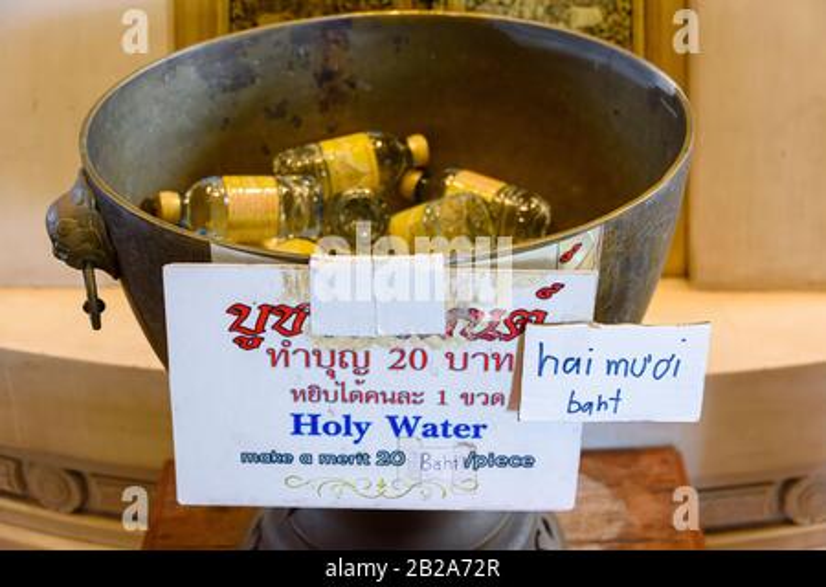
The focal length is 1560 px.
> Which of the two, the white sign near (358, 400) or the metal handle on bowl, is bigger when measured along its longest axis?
white sign
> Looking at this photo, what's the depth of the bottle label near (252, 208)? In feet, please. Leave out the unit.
5
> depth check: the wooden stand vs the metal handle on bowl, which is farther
wooden stand
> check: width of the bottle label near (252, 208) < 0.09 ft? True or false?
false
